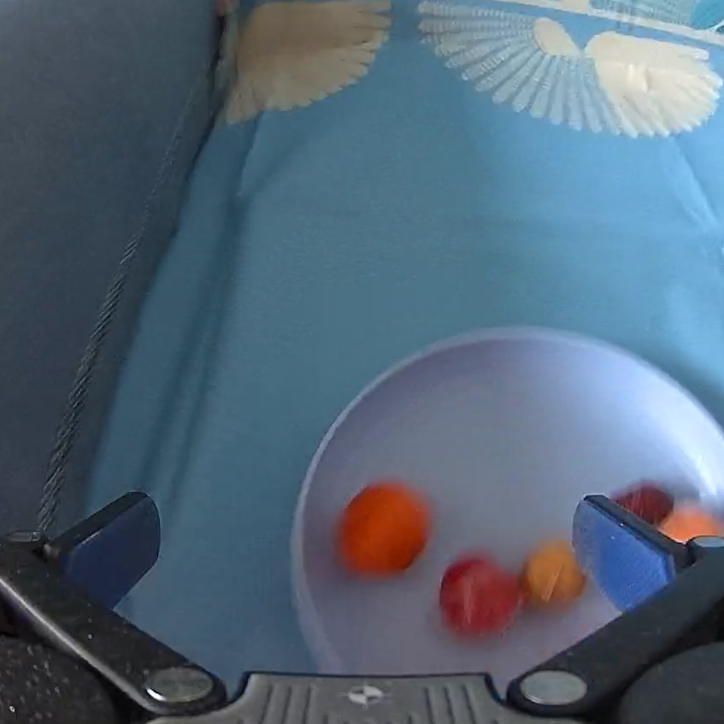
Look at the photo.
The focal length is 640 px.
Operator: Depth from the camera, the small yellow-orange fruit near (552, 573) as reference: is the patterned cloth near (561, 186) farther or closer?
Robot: farther
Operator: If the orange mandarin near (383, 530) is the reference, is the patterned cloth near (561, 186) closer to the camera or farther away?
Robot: farther
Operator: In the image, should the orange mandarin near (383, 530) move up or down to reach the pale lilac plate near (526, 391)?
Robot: up
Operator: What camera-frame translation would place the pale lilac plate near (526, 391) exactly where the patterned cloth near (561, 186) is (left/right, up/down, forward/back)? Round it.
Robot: right by 0.05m; up by 0.12m; forward by 0.10m
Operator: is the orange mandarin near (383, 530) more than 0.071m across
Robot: no
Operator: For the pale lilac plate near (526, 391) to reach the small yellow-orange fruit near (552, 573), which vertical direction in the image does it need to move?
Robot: down
